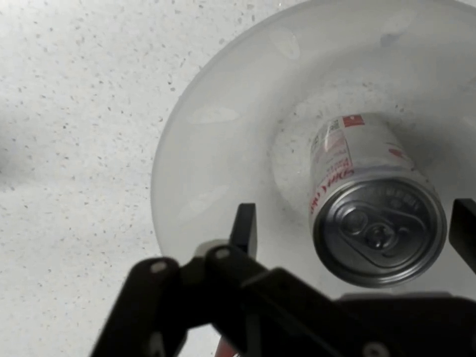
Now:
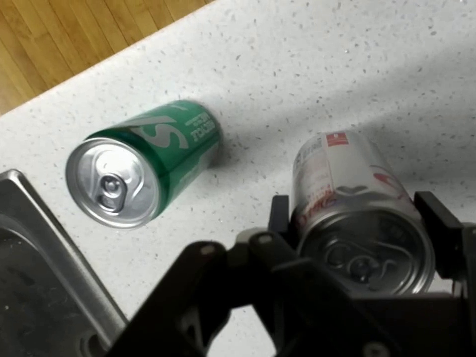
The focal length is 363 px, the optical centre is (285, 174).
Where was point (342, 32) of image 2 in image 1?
[86, 66]
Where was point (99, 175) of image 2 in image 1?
out of view
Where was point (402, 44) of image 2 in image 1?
[144, 93]
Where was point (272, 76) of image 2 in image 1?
[17, 92]
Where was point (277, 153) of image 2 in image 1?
[25, 168]
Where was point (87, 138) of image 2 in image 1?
out of view
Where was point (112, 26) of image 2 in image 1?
out of view
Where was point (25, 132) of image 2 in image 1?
out of view
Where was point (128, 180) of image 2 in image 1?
out of view
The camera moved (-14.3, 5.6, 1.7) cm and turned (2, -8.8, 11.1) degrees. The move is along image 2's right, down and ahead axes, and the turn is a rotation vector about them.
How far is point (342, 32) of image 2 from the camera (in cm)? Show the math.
In image 1: (86, 66)
Lens distortion: small
With the camera's turn undone = (86, 66) rotated by (-2, 8.8, -11.1) degrees = (140, 119)
Parallax in x = 140 − 342 = -202 px
Pixels from centre = 140 − 285 = -145 px
Depth = (focal length × move right − pixels from centre × move ahead) ÷ parallax = (363 × (-14.3) − (-145) × 1.7) ÷ (-202) = (-5190.9 − (-246.5)) ÷ (-202) = -4944.4 ÷ (-202) = 24.5 cm
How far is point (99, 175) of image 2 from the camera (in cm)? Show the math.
In image 1: out of view, so can't triangulate
Depth ≈ 19.4 cm
